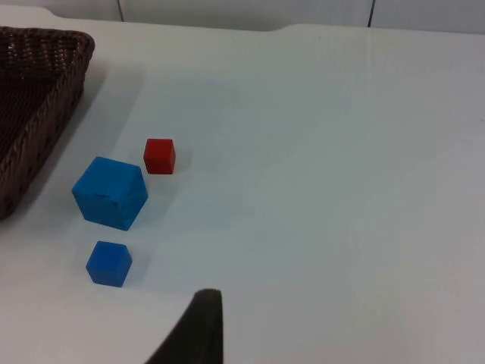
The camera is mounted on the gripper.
Input: Can you estimate how wide the red block at pixel [160, 155] actually is? Measure in centimetres. Roughly is fine.
Output: Just about 4cm.
Input: From this photo, how wide is the small blue block at pixel [108, 262]? Measure in centimetres. Roughly is fine.
Output: Just about 4cm.
Input: please estimate depth for the red block at pixel [160, 155]
Measure in centimetres. Roughly is fine.
Output: Somewhere near 52cm.
Input: Compute the depth of the large blue block at pixel [111, 193] in camera coordinates. Measure in centimetres. Roughly is fine.
Output: Around 45cm.
